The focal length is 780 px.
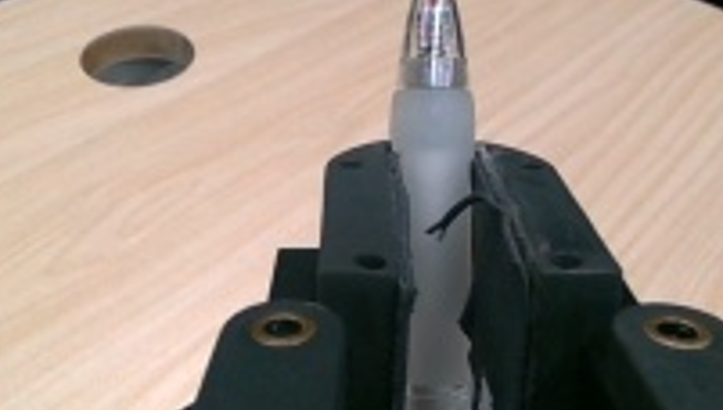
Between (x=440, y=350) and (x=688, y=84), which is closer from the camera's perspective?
(x=440, y=350)

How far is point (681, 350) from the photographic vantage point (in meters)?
0.069

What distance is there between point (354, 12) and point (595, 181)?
0.503ft

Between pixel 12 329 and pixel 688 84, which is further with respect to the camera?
pixel 688 84

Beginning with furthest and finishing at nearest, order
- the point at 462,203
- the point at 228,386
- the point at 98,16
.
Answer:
the point at 98,16, the point at 462,203, the point at 228,386

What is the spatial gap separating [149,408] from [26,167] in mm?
120

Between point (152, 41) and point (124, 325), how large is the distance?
0.569ft

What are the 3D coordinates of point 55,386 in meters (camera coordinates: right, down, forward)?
(-0.087, 0.052, 0.225)

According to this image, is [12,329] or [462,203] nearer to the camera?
[462,203]

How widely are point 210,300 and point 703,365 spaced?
200 millimetres

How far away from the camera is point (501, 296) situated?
81 millimetres

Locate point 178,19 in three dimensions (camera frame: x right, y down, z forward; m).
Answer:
(-0.088, -0.090, 0.374)

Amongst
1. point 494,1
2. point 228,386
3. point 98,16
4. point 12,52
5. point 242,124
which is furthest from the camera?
point 494,1

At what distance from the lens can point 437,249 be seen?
90 mm

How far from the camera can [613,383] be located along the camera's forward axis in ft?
0.232

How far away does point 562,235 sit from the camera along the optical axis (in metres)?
0.080

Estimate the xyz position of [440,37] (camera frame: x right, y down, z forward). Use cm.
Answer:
(0.9, -1.9, 8.9)

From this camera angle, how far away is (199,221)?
0.906ft

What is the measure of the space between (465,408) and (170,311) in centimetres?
17.1

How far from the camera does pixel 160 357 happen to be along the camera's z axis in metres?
0.234

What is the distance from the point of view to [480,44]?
371 millimetres

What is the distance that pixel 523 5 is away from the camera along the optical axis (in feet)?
1.318

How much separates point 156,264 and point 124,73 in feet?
0.441
